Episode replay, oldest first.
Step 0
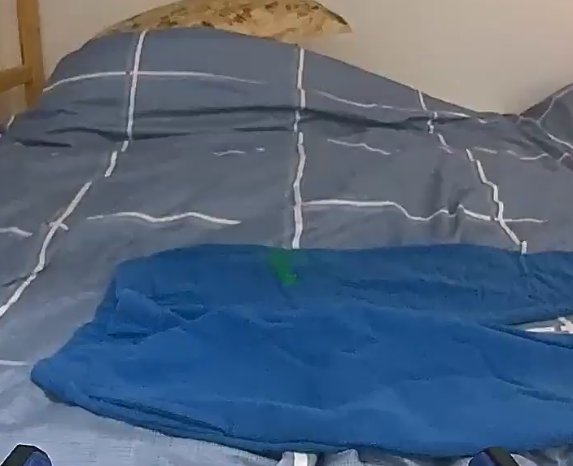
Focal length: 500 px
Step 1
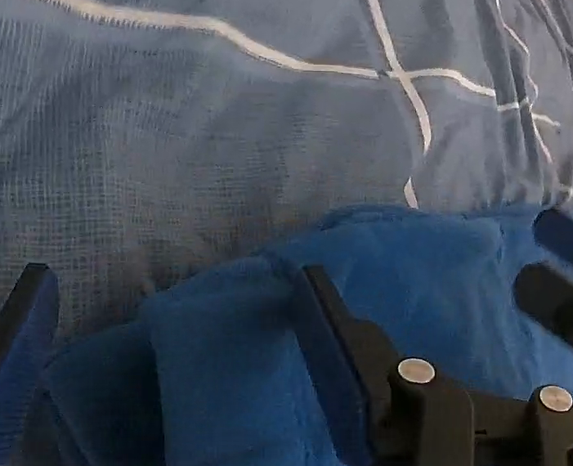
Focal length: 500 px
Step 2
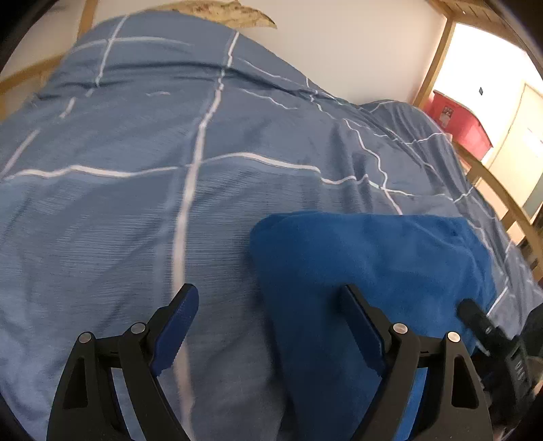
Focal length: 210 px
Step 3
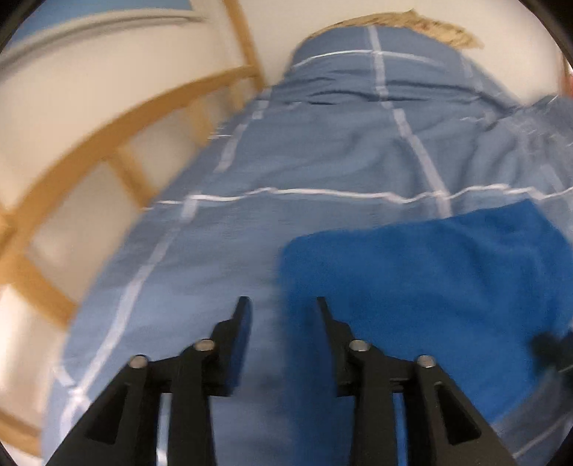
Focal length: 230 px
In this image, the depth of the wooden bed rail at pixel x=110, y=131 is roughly 280 mm.
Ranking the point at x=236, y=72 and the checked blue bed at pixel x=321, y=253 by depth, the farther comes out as the point at x=236, y=72.
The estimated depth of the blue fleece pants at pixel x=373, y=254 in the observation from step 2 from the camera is 120 mm.
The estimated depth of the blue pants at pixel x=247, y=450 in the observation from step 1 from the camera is 106 mm.
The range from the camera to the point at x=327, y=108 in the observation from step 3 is 413 mm.
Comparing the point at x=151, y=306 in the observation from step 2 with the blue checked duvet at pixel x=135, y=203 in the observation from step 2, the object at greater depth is the blue checked duvet at pixel x=135, y=203 in the observation from step 2.
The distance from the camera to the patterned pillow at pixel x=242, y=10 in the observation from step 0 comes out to 1015 mm.
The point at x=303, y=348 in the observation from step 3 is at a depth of 104 mm.
